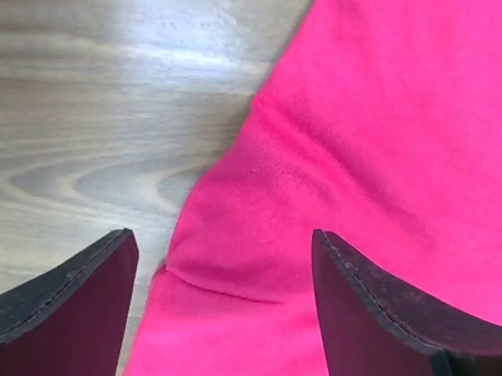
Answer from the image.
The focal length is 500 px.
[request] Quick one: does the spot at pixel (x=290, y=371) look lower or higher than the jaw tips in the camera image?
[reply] lower
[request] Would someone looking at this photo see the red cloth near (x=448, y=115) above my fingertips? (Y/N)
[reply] Y
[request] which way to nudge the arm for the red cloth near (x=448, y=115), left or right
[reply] right
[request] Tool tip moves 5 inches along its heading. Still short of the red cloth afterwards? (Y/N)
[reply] N
